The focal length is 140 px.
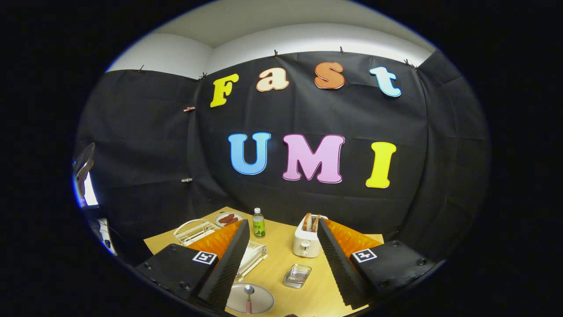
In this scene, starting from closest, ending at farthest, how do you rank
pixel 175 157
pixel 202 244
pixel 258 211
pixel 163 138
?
pixel 202 244, pixel 258 211, pixel 163 138, pixel 175 157

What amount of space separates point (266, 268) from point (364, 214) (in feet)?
2.11

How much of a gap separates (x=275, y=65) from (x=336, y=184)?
3.289 feet

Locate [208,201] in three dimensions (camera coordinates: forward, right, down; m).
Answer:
(1.097, -0.677, 0.377)

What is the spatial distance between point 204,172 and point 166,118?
64.5 centimetres

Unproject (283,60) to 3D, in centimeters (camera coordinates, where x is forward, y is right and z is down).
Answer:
(77.4, -1.8, -85.4)

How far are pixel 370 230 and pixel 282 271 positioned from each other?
64.6 centimetres

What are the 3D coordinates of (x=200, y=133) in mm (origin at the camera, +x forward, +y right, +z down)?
(1057, -724, -301)

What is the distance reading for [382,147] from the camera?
67.0cm

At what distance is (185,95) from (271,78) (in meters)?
0.87

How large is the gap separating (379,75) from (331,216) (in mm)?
1087

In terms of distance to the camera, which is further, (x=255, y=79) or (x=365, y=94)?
(x=255, y=79)

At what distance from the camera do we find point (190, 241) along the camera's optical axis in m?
0.50

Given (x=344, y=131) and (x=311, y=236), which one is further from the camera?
(x=344, y=131)

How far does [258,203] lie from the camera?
3.042ft

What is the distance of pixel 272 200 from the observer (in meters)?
0.89

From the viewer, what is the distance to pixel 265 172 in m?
0.89

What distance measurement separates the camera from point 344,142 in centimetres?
73.2

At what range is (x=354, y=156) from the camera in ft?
2.37

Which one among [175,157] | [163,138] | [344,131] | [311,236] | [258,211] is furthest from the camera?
[175,157]

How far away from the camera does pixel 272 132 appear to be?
848 mm

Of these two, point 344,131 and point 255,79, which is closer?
point 344,131

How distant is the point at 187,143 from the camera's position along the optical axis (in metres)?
1.04
